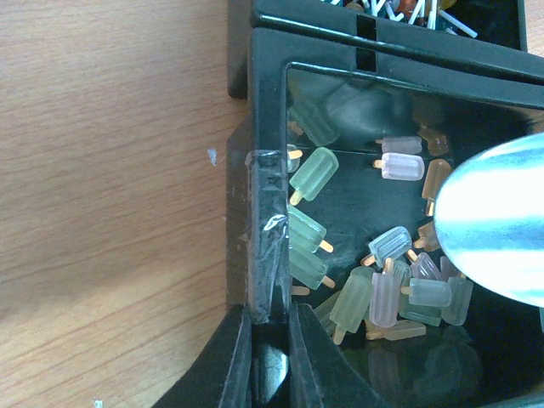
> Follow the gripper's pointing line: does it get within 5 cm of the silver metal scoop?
no
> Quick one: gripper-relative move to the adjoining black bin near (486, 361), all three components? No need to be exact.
right by 10 cm, down by 6 cm, forward by 4 cm
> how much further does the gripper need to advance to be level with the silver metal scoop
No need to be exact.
about 5 cm
